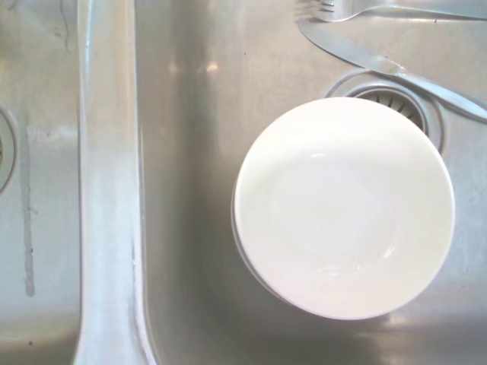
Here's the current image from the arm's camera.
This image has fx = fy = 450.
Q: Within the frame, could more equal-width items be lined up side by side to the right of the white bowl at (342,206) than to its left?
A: no
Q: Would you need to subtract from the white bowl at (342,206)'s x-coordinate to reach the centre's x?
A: yes
